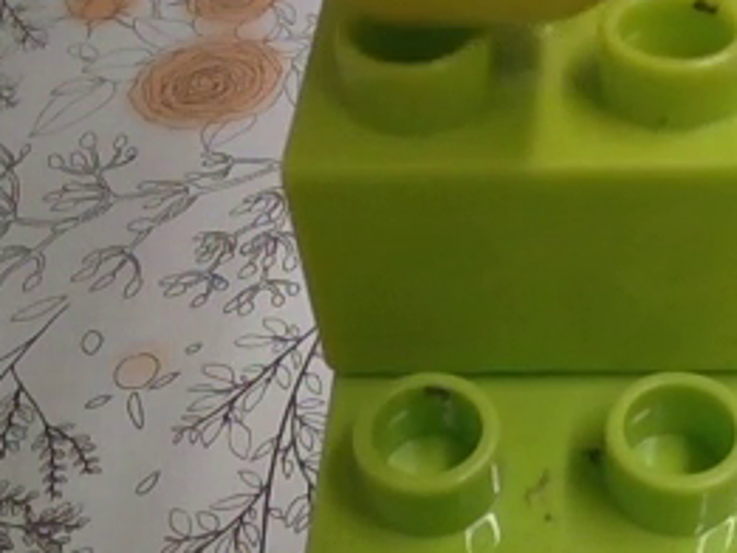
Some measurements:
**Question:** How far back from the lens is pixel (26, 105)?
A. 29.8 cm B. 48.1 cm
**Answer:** A.

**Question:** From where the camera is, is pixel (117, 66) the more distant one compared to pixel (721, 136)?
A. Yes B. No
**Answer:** A.

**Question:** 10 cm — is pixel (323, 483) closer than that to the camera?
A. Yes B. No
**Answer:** A.

